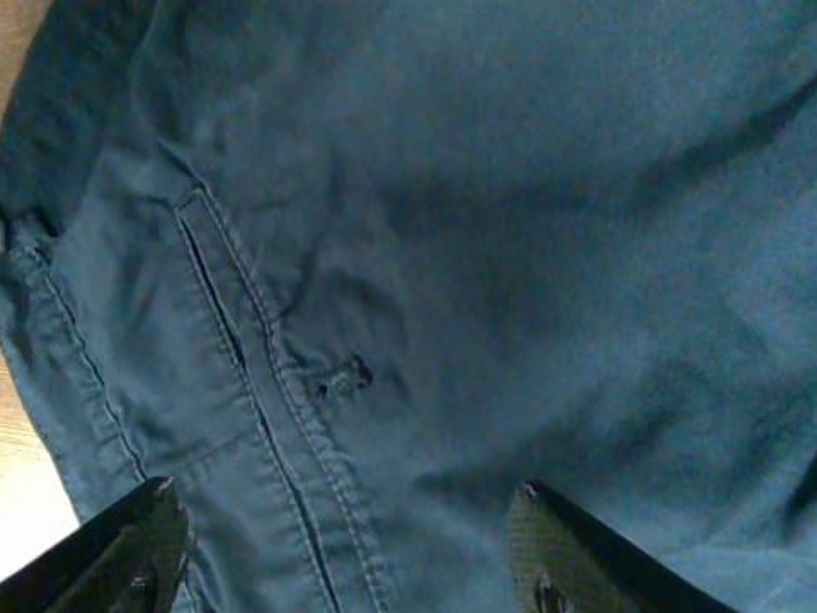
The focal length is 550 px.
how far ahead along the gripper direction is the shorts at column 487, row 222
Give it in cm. approximately 6.4 cm
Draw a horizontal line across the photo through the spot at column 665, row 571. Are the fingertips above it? yes
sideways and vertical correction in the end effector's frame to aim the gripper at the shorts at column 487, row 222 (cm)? right 3.6 cm / up 3.2 cm
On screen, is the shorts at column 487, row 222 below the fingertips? no
